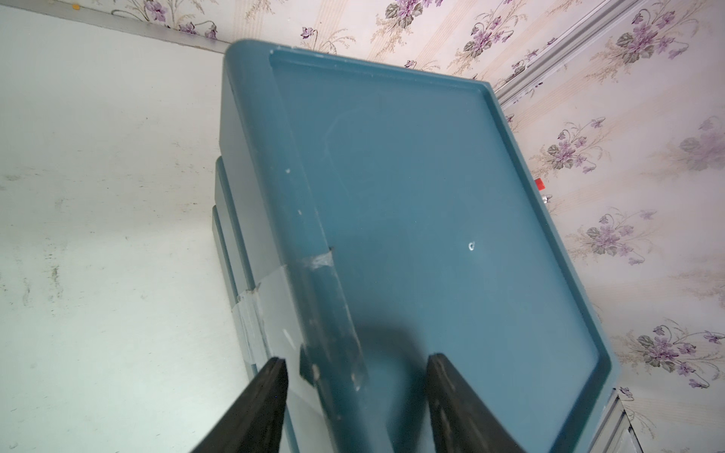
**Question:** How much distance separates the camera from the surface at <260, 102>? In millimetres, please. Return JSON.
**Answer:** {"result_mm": 92}

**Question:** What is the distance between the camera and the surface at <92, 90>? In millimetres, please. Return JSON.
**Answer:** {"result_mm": 261}

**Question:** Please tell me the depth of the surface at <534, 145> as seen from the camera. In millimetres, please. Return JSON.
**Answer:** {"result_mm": 709}

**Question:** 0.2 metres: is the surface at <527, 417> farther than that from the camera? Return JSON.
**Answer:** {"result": false}

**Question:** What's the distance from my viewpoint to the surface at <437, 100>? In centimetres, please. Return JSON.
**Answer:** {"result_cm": 16.1}

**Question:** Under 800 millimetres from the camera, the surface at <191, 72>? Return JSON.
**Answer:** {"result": true}

